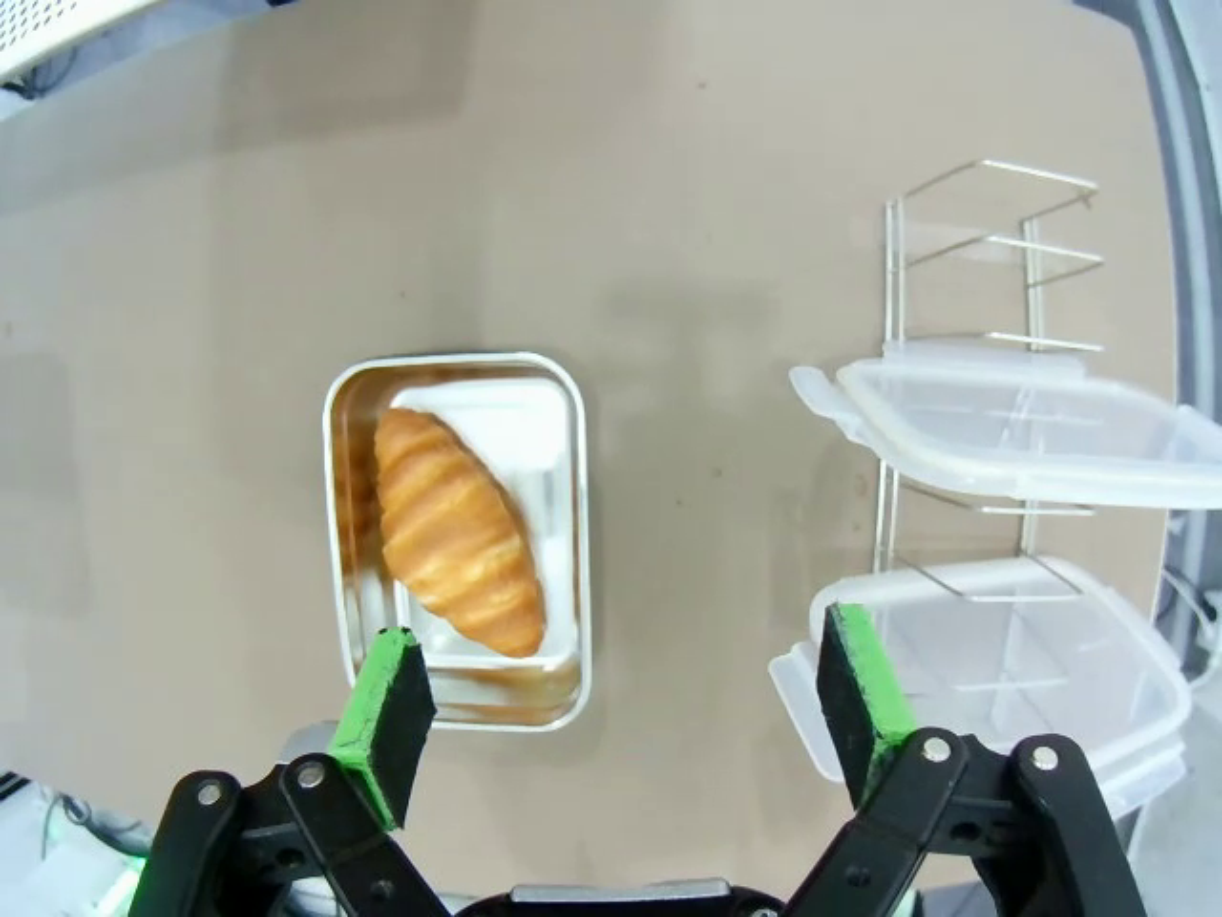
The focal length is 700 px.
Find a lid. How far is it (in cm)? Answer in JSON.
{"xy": [986, 421], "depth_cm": 24.0}
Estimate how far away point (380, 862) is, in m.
0.076
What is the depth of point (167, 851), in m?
0.071
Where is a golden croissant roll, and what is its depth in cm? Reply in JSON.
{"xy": [455, 545], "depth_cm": 33.0}
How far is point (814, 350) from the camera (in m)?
0.349
